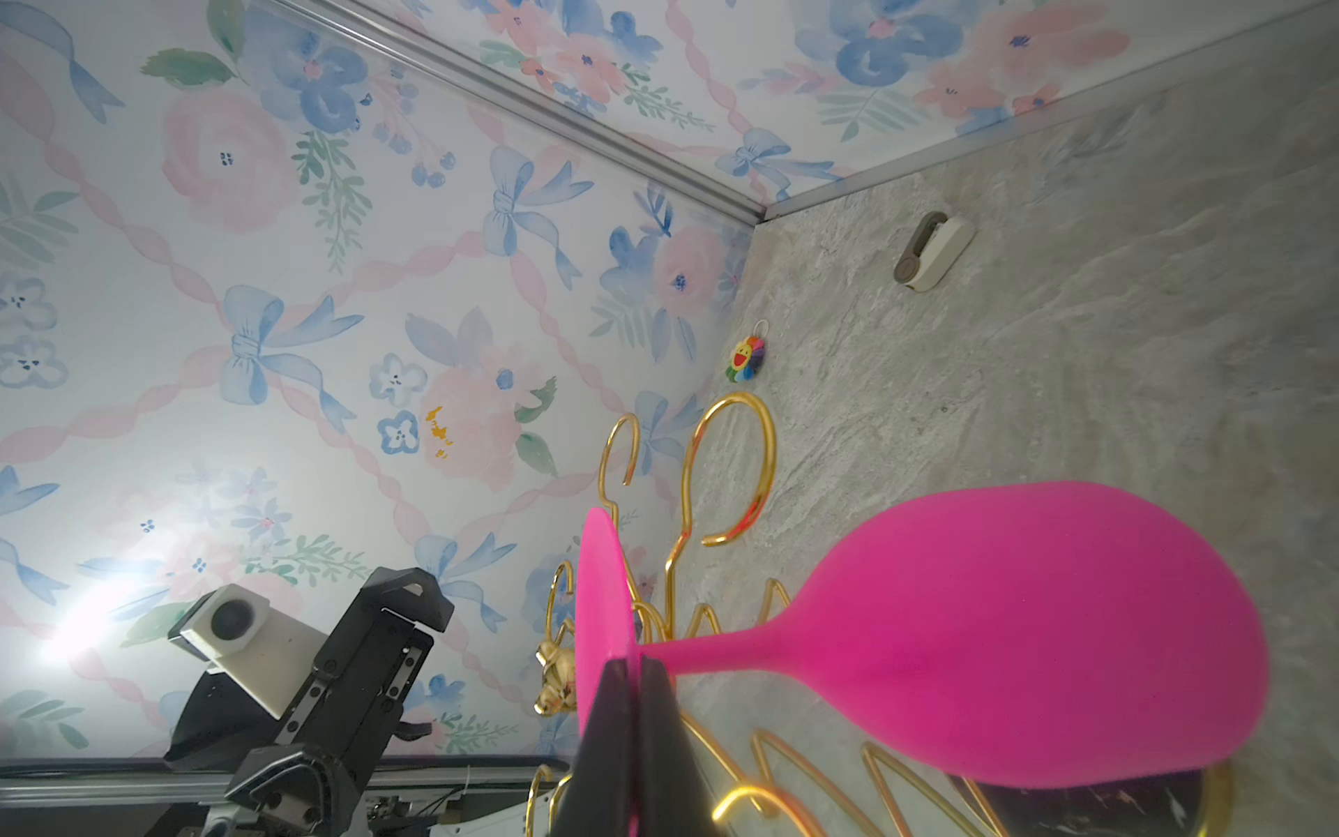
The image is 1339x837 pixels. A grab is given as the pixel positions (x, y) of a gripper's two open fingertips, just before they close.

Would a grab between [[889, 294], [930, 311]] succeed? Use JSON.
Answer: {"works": false, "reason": "slips"}

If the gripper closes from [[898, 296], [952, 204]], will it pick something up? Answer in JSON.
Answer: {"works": true}

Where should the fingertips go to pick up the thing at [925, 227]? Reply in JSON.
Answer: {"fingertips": [[936, 301], [937, 209]]}

